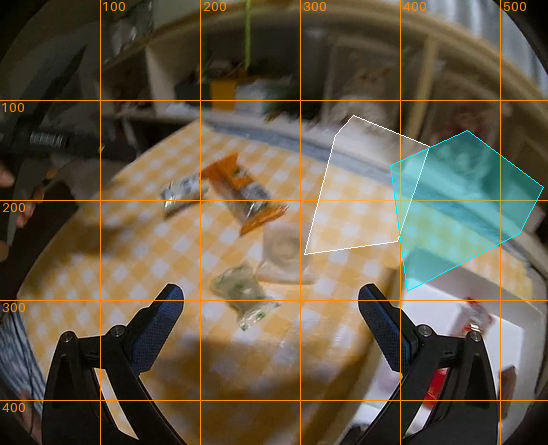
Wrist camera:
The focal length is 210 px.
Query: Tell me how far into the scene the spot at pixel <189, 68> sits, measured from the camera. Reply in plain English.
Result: It's roughly 536mm from the lens.
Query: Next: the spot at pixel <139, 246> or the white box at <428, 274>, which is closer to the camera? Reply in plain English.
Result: The white box at <428, 274>, I think.
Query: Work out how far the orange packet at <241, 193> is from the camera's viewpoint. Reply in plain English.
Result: Maybe 235mm.
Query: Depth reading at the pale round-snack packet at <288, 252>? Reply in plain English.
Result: 214mm from the camera.
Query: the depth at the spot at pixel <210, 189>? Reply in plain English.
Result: I'd estimate 275mm.
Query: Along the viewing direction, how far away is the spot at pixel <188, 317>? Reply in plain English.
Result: Looks like 174mm.
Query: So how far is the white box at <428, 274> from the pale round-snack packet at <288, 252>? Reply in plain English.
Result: Roughly 158mm in a straight line.
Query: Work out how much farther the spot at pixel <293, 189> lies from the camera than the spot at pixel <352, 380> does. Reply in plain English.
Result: The spot at pixel <293, 189> sits 136mm further back.
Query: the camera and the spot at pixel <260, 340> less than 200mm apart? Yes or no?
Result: Yes
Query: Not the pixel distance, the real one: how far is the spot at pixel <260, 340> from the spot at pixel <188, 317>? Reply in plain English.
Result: It comes to 70mm.
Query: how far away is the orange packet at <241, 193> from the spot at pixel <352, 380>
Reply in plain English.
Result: Just about 222mm.
